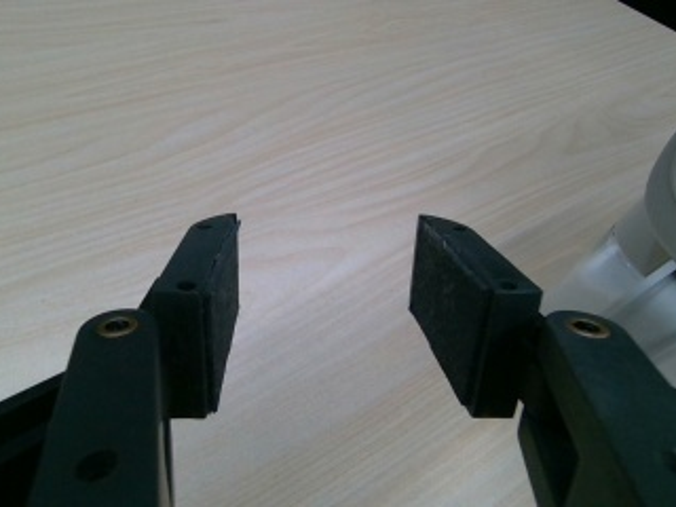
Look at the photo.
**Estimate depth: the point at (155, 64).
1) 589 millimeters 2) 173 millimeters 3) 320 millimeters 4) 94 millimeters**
3

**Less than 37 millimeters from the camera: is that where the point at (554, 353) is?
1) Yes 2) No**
2

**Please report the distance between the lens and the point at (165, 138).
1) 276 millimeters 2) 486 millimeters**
1

